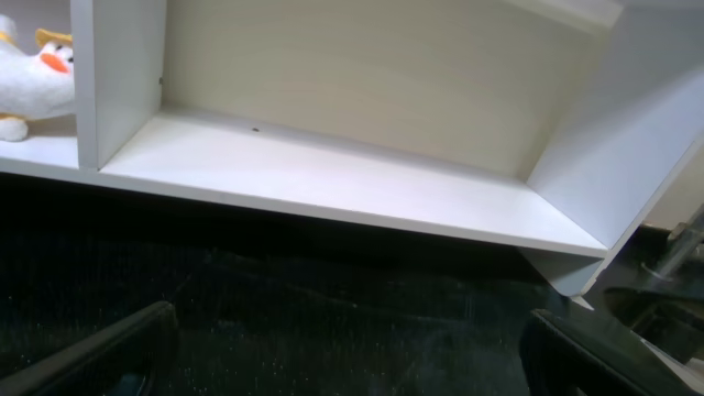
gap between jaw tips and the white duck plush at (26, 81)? 314 mm
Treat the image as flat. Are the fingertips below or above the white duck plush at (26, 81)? below
